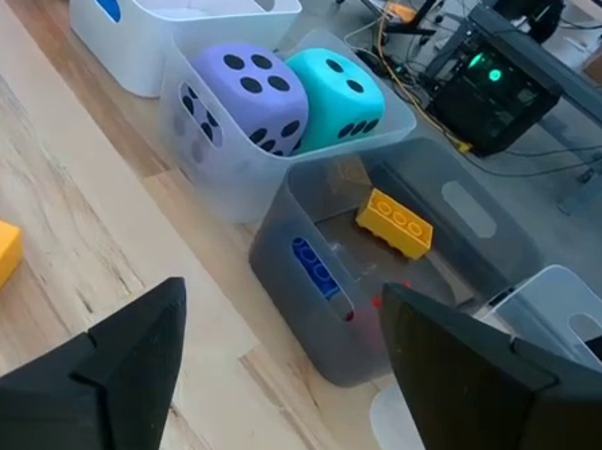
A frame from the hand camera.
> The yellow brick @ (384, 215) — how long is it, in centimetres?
Around 6.7 centimeters.
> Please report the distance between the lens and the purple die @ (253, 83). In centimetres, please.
Around 31.0 centimeters.
